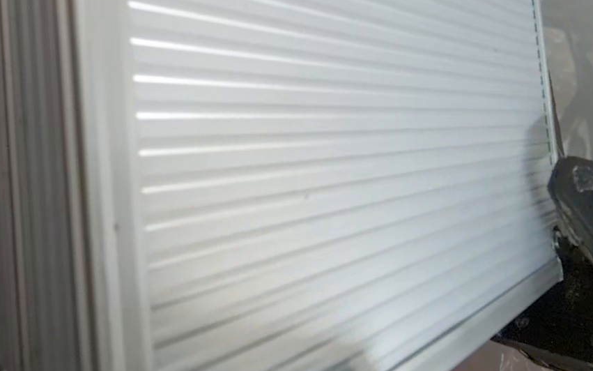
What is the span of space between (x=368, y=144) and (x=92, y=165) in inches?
2.50

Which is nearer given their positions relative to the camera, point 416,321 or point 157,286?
point 157,286

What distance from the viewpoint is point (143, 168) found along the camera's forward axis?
0.207 ft

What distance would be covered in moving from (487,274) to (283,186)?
0.09 m

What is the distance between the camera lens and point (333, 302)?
0.309 ft

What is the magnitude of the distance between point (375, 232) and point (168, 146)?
0.05 metres

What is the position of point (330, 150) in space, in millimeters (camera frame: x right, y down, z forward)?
(6, -7, 95)

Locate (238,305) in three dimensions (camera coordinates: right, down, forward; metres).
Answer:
(-0.010, 0.018, 0.077)

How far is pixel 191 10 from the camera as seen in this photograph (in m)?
0.07

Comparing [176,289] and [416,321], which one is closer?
[176,289]

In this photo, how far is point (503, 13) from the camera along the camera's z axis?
0.18 metres

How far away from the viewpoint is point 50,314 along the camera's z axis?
2.44 inches

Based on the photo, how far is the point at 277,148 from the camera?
8.3 cm

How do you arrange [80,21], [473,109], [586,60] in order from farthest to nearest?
[586,60] > [473,109] > [80,21]

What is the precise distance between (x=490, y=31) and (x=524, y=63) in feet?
0.11

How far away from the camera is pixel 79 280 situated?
58mm

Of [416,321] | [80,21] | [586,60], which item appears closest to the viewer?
[80,21]

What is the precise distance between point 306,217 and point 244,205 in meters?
0.01

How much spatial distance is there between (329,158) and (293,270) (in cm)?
2.2

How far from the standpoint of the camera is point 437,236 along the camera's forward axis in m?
0.13

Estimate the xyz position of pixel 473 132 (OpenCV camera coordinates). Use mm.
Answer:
(50, -15, 149)

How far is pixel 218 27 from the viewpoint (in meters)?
0.07

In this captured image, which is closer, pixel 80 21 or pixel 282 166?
pixel 80 21
